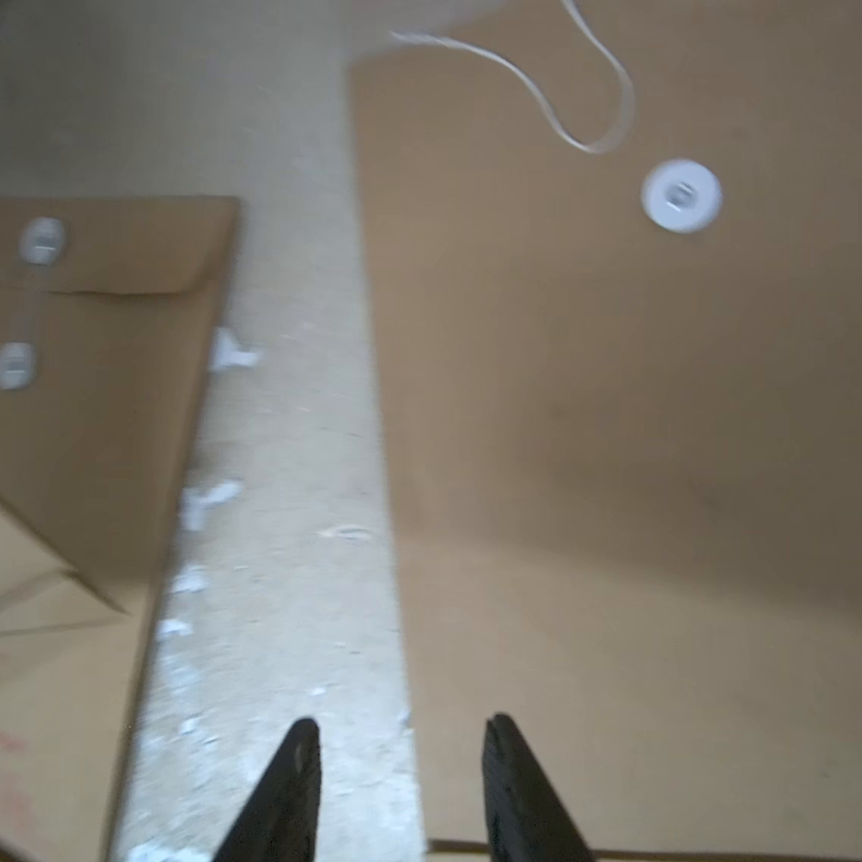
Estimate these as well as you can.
What's the round button @ <681, 196>'s width?
Options: 0.046m | 0.027m
0.027m
What is the direct line distance between the open file bag @ <776, 474> and the round button @ <681, 196>?
Options: 0.097m | 0.061m | 0.154m | 0.038m
0.097m
Give me the range from the camera to the open file bag @ <776, 474>.
Options: 0.051m | 0.028m | 0.167m | 0.092m
0.167m
How far into the scene is the round button @ <681, 196>, counting from the camera?
Options: 0.366m | 0.185m
0.185m
